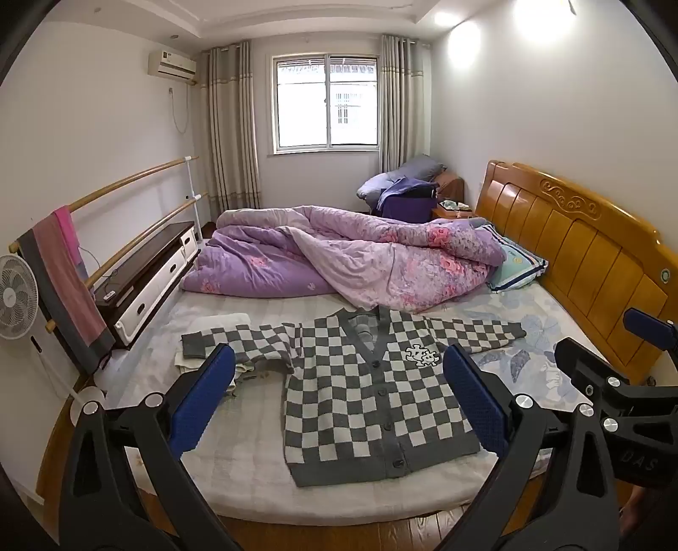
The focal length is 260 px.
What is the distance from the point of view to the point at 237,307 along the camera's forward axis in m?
1.093

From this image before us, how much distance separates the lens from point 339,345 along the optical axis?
911mm

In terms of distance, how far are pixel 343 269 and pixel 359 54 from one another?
311.4cm

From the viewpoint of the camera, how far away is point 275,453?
0.560 metres

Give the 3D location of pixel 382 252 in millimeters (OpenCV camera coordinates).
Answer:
(193, -102, 1235)

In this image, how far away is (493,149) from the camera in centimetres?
176.1

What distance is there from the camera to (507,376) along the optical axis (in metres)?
0.737

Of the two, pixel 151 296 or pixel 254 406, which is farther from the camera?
pixel 151 296

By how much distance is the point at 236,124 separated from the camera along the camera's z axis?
278.3 cm

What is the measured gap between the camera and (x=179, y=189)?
8.359ft

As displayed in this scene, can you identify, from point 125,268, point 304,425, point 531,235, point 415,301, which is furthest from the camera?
point 125,268

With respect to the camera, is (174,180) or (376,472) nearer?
(376,472)

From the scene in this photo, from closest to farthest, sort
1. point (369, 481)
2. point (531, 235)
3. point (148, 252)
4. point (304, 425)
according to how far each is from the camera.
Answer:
point (369, 481), point (304, 425), point (531, 235), point (148, 252)

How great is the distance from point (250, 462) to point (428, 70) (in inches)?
158.97

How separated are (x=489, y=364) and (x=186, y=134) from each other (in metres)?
3.738

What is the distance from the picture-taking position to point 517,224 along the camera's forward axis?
139.5 centimetres

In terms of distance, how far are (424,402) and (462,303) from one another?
578mm

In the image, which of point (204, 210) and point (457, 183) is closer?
point (457, 183)

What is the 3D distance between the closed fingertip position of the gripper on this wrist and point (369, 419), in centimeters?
64.5

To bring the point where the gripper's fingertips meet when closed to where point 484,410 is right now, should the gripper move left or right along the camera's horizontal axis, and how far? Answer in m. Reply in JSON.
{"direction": "right", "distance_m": 0.056}

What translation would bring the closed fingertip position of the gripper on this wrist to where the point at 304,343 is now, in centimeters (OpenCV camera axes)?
(-13.6, 22.0, 79.5)

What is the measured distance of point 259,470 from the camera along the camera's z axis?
51.0cm

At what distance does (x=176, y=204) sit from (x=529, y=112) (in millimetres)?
3516

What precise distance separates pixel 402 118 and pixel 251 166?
2.054m

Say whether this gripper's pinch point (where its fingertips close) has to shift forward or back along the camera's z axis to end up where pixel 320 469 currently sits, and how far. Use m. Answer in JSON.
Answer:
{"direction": "forward", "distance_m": 0.391}

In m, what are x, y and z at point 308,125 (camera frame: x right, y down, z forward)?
(-0.445, -1.984, 3.065)

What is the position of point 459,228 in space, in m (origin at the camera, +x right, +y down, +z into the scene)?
(0.562, -0.218, 1.145)
